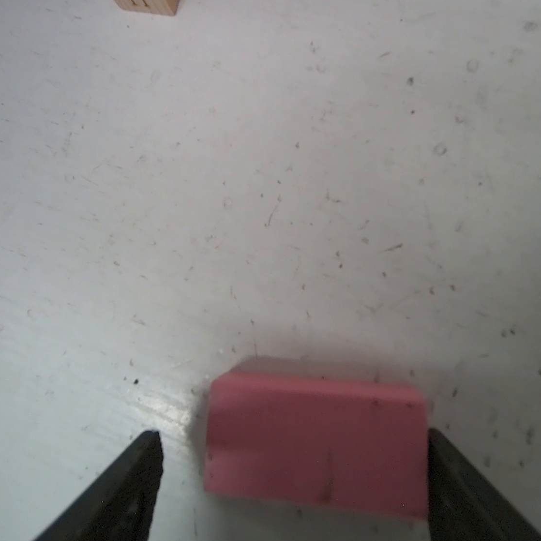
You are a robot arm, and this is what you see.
1. Q: how far are the fingertips from the light pink block at (317, 447)? I need it in m.
0.010 m.
